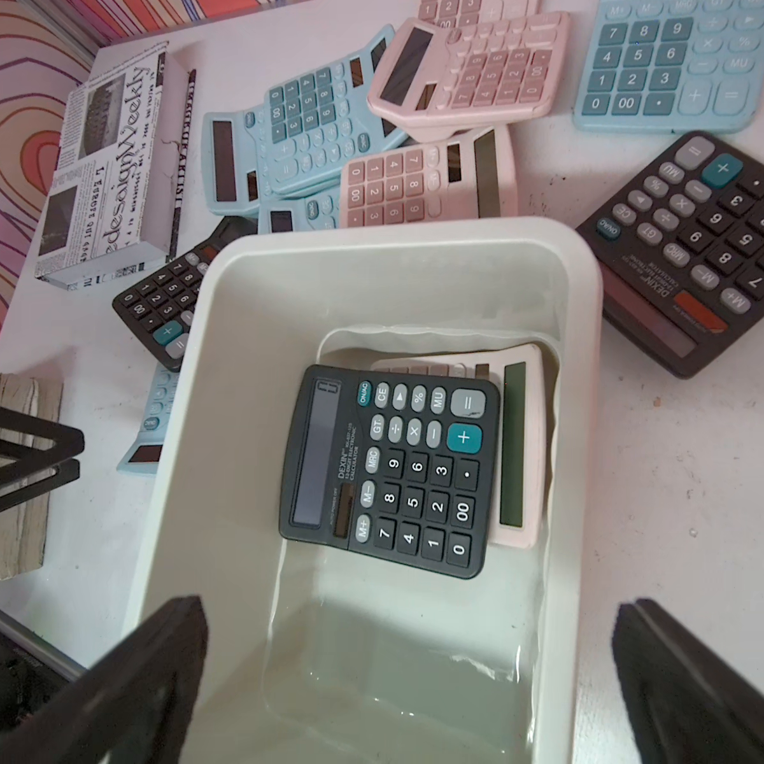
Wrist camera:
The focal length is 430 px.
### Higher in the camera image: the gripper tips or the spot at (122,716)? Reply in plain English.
The gripper tips are higher in the camera image.

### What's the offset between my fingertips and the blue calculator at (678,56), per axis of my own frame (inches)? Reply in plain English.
Along the gripper's own axes, the blue calculator at (678,56) is offset from the fingertips by 7.3 inches right, 5.7 inches up and 12.3 inches forward.

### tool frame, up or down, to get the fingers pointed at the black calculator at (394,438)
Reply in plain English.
In the gripper's frame, the vertical direction toward the black calculator at (394,438) is down.

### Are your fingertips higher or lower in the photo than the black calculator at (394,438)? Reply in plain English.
In the photo, the fingertips appear lower than the black calculator at (394,438).

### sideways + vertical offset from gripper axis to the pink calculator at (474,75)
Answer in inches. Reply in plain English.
To line the gripper up with the pink calculator at (474,75) in its own frame, it should move 1.6 inches right and 5.5 inches up.

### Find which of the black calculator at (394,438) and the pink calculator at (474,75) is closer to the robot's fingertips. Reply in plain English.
Of the black calculator at (394,438) and the pink calculator at (474,75), the fingers are closer to the black calculator.

